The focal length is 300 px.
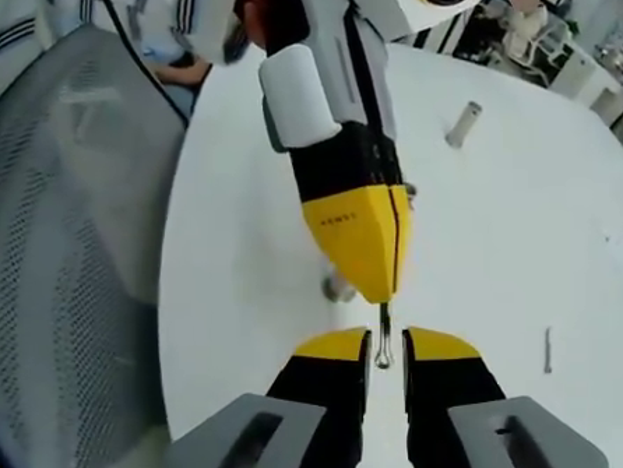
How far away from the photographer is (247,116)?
314mm

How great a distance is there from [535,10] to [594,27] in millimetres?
3369

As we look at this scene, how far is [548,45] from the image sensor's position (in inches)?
75.95

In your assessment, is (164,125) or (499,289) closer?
(499,289)

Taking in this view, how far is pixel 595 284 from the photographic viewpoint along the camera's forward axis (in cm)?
24.9

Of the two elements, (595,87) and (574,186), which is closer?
(574,186)

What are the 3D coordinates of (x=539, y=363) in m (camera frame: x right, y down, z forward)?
(0.204, 0.134, 0.200)

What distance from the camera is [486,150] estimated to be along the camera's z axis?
347 mm

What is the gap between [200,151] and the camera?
281 mm

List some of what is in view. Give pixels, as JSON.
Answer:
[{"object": "cotter pin", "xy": [384, 334]}]

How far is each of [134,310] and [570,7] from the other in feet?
19.551

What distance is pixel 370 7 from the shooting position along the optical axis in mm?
99

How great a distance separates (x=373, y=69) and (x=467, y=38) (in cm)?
243.3

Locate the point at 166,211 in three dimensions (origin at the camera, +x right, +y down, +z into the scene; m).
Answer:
(-0.136, -0.017, 0.253)

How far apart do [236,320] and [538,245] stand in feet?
1.072

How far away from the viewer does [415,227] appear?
26.7cm

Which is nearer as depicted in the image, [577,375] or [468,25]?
[577,375]

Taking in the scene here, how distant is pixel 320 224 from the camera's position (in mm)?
99
